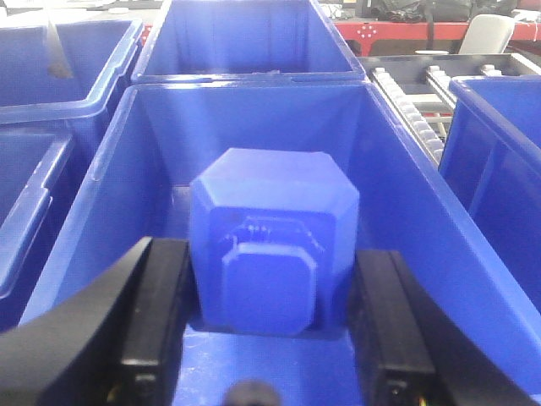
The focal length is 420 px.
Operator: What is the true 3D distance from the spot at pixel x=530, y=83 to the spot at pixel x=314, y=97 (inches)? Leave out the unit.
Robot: 12.7
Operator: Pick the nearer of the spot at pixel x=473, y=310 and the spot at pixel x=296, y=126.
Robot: spot at pixel x=473, y=310
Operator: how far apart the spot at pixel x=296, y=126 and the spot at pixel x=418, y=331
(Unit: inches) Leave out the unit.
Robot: 21.8
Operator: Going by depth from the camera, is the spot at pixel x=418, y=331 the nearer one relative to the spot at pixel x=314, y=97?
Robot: yes
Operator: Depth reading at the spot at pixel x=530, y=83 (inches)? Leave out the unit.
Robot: 24.4
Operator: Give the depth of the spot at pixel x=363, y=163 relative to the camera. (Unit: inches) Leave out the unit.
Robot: 23.1
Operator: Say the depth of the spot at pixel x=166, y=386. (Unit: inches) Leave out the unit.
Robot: 3.1
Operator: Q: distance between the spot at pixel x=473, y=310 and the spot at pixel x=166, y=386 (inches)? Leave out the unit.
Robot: 12.6
